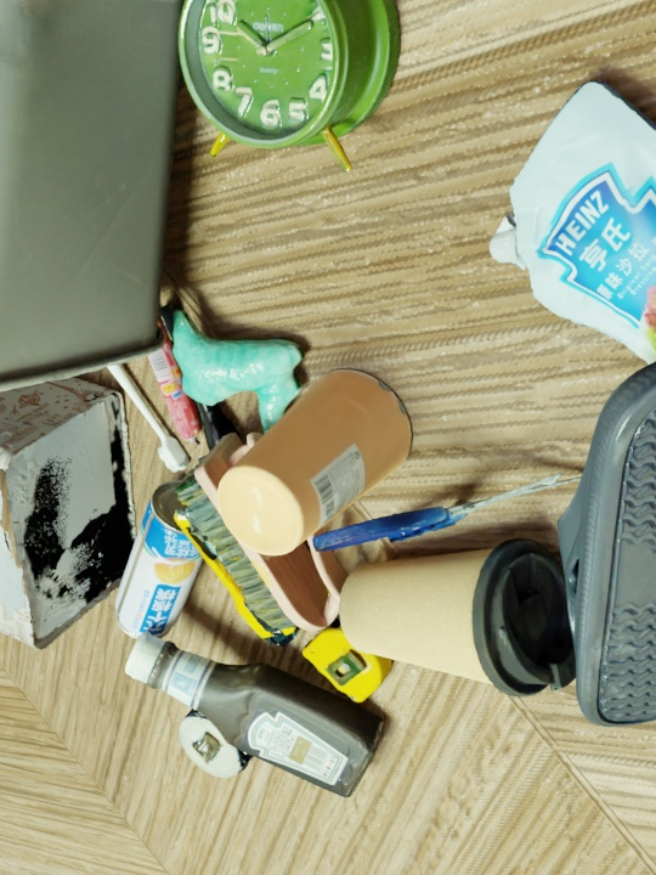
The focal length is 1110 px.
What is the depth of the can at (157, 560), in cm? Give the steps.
Edge pixels: (179, 481), (129, 635)
Actual size across the view ≈ 12.4 cm
Size in pixels = √((179 − 129)² + (635 − 481)²) = 162 px
Depth = focal length × actual size ÷ size in pixels = 1110 × 12.4 ÷ 162 = 85.0 cm
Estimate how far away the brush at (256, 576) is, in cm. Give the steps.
Edge pixels: (202, 459), (320, 631)
Actual size across the view ≈ 14.0 cm
Size in pixels = √((320 − 202)² + (631 − 459)²) = 209 px
Depth = focal length × actual size ÷ size in pixels = 1110 × 14.0 ÷ 209 = 74.4 cm
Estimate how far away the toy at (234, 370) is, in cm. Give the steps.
Edge pixels: (172, 353), (299, 391)
Actual size across the view ≈ 8.7 cm
Size in pixels = √((299 − 172)² + (391 − 353)²) = 133 px
Depth = focal length × actual size ÷ size in pixels = 1110 × 8.7 ÷ 133 = 72.6 cm
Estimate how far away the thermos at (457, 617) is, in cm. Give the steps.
Edge pixels: (340, 617), (568, 617)
Actual size across the view ≈ 14.2 cm
Size in pixels = 568 − 340 = 228 px
Depth = focal length × actual size ÷ size in pixels = 1110 × 14.2 ÷ 228 = 69.1 cm
